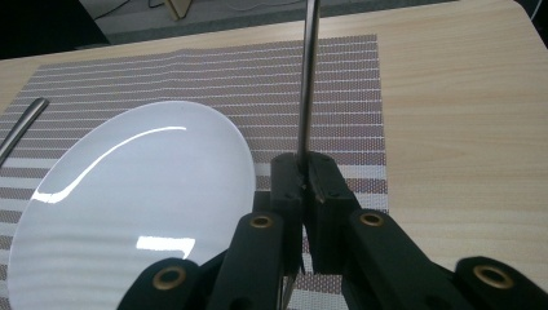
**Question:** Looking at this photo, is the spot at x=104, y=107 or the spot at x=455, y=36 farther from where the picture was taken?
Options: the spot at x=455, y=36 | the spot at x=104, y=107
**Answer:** the spot at x=104, y=107

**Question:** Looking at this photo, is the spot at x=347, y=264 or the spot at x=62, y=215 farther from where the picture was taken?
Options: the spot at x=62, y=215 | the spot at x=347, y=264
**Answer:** the spot at x=62, y=215

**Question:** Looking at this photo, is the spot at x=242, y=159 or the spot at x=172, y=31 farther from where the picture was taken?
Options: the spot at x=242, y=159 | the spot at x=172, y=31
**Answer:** the spot at x=172, y=31

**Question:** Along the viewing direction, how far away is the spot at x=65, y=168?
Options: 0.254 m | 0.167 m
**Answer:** 0.254 m

